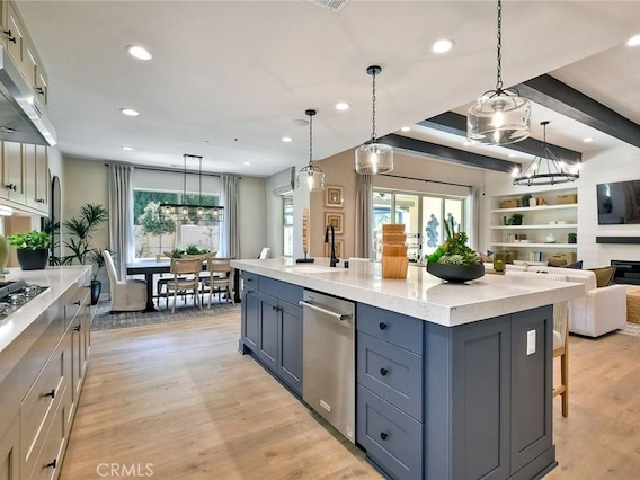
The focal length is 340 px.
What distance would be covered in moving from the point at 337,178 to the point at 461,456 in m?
5.74

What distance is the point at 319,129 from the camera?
14.7ft

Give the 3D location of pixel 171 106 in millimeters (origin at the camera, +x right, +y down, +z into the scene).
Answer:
(-1602, -1450, 3789)

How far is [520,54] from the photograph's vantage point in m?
2.53

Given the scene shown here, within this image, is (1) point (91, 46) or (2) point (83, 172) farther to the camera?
(2) point (83, 172)

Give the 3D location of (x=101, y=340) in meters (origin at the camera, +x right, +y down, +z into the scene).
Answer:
(-2.58, 1.20, 4.18)

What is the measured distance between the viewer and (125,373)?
3200 millimetres

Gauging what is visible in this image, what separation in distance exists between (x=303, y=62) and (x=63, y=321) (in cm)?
241

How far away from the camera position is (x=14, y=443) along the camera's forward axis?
3.51 feet

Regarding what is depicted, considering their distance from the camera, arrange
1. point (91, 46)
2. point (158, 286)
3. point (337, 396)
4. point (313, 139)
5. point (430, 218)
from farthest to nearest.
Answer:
point (430, 218), point (158, 286), point (313, 139), point (91, 46), point (337, 396)

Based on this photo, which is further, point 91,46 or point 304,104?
point 304,104

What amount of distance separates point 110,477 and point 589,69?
17.3 feet

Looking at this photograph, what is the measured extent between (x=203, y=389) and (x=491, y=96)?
303 cm

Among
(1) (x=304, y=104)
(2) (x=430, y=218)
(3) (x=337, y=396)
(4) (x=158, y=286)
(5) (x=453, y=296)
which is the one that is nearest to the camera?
(5) (x=453, y=296)

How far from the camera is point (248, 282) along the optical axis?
3477 mm

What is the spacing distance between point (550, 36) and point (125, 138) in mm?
5195

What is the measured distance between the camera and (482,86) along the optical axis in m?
3.10

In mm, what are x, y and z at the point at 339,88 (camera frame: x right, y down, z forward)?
(191, -1429, 3225)

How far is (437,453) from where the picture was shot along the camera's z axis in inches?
56.3

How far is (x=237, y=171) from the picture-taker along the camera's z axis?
7691 mm

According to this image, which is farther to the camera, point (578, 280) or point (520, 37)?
point (578, 280)

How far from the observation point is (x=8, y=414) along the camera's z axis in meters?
1.01

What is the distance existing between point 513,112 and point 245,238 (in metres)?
6.78
